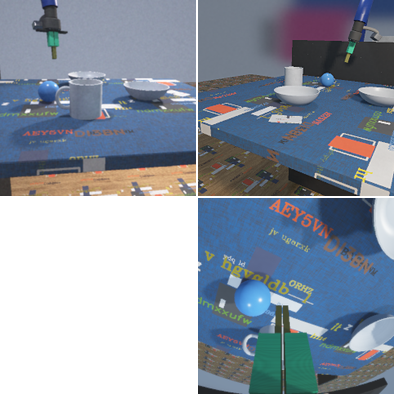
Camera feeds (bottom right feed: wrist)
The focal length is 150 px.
In camera coordinates, the ball at x=252, y=297 has a depth of 9 inches.
Measured from the camera, the closer of the spot at x=366, y=279 and the spot at x=232, y=339 is the spot at x=366, y=279.
The range offset of the spot at x=219, y=321 beyond the spot at x=341, y=292 is 2 inches.
The segment joining the ball at x=252, y=297 and the spot at x=232, y=339 has a length of 10 inches.
